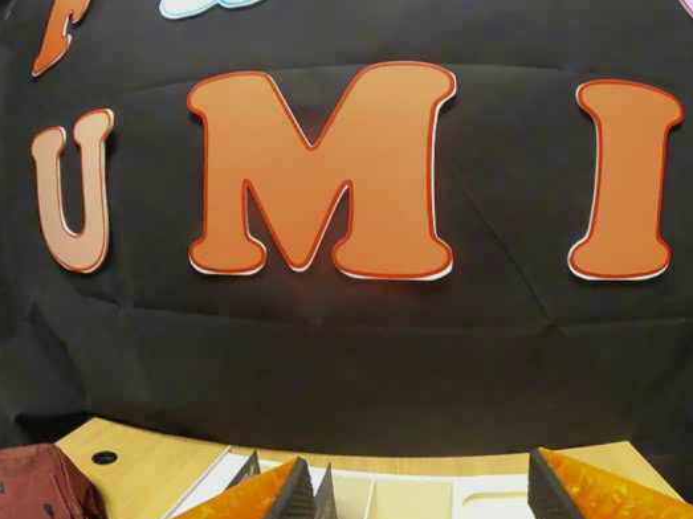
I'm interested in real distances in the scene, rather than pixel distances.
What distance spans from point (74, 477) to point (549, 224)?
774mm

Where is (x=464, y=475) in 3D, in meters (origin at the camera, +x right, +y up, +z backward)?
(0.178, -0.391, -0.579)

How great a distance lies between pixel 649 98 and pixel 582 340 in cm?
38.6

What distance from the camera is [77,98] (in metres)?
0.580

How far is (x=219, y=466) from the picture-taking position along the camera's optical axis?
338mm

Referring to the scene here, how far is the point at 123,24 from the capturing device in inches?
21.76

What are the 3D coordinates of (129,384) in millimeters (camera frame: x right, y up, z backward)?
(-418, -259, -700)

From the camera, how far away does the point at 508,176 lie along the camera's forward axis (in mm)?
466

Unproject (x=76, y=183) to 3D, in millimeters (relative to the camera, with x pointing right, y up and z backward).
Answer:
(-460, 147, -604)

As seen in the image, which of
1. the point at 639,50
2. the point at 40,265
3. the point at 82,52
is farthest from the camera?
the point at 40,265

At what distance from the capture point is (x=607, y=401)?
0.550 m

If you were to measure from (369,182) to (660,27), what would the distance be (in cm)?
49.0

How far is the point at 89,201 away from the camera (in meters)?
0.600

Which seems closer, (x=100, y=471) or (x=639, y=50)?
(x=639, y=50)

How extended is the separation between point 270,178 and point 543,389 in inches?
20.10

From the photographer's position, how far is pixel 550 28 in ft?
1.381

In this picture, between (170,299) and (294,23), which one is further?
(170,299)

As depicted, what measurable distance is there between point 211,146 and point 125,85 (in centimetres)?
22.6

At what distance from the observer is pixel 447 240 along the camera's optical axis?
499 millimetres

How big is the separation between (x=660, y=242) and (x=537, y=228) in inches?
7.07

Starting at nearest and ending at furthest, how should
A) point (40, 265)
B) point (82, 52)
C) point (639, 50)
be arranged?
1. point (639, 50)
2. point (82, 52)
3. point (40, 265)

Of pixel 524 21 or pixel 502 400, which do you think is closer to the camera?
pixel 524 21

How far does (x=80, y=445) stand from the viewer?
0.669 metres
